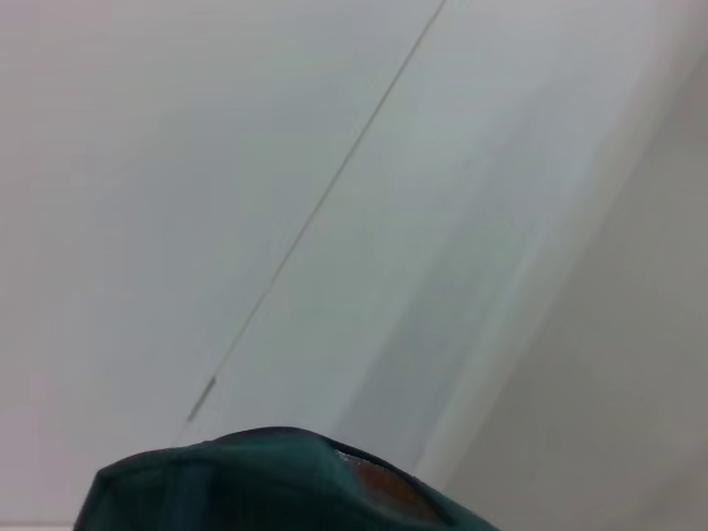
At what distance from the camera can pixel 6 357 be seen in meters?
0.466

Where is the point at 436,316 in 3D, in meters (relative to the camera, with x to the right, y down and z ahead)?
(0.110, 0.069, 1.025)

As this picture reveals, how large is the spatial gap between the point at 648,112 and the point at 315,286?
94.7 cm

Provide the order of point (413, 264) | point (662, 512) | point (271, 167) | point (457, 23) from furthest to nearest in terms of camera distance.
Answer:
point (662, 512) → point (413, 264) → point (457, 23) → point (271, 167)

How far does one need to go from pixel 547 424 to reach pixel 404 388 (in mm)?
533

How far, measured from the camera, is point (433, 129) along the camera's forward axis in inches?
30.16

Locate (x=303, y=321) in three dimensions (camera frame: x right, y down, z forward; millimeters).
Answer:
(-50, 55, 743)

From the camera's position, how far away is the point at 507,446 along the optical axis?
1471 millimetres

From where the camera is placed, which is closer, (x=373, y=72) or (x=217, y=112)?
(x=217, y=112)

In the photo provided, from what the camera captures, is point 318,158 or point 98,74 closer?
point 98,74

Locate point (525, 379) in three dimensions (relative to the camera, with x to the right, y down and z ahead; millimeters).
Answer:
(334, 223, 1496)

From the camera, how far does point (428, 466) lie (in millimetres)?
1319

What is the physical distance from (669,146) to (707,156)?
0.234 ft

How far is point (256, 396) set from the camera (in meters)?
0.737

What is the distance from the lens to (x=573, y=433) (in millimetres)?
1455

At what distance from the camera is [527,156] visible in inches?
40.05

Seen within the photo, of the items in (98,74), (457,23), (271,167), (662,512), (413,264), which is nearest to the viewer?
(98,74)

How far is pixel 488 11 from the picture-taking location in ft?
2.431

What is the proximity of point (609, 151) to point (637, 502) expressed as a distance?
639 mm

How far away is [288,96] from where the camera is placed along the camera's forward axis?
0.559 metres

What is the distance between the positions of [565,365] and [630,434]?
16.9 cm

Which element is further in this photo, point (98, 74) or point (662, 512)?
point (662, 512)

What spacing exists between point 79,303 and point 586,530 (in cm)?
118.8
